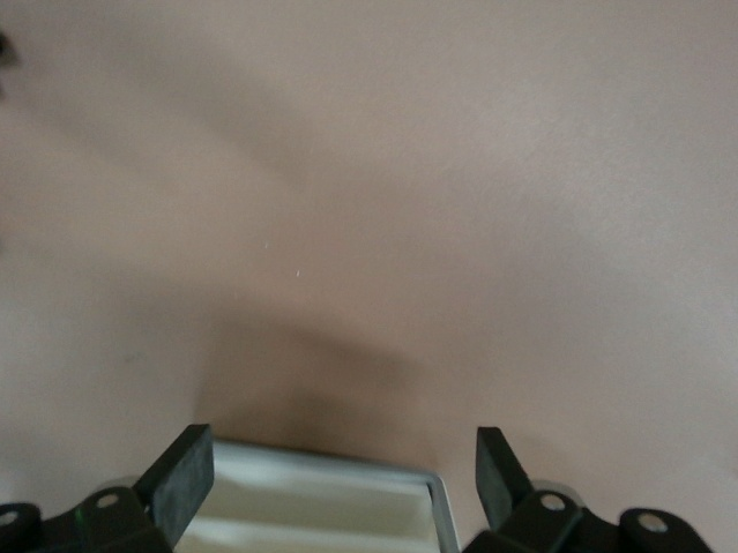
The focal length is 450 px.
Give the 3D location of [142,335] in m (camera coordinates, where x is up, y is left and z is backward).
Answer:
(-0.054, 0.206, -0.406)

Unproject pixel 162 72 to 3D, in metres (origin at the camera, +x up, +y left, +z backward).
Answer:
(0.139, 0.141, -0.306)

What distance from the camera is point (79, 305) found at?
0.389 metres

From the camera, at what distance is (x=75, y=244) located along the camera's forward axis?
1.189 feet

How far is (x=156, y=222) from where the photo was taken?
1.168ft

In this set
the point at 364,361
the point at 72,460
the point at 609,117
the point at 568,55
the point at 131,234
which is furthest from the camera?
the point at 72,460

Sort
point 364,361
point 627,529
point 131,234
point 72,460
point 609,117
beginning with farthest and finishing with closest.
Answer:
point 72,460 → point 364,361 → point 131,234 → point 609,117 → point 627,529

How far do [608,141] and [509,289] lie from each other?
14.0cm

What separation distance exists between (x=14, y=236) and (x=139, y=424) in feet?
0.705

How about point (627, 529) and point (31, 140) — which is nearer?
point (627, 529)

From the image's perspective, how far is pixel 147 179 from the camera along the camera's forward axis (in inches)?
13.38

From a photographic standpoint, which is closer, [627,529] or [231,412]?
[627,529]

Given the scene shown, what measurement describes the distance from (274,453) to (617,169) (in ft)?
1.390

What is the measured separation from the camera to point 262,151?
33.3 centimetres

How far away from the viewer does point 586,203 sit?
1.179 ft

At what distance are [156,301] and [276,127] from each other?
187 mm

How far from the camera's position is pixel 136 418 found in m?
0.454

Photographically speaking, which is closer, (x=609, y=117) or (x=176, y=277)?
(x=609, y=117)

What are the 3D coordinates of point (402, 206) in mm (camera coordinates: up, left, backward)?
(56, -27, -356)

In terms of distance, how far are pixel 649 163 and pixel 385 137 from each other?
208 millimetres

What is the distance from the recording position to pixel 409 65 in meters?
0.308

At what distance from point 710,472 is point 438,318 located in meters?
0.412

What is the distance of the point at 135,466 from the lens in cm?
48.8
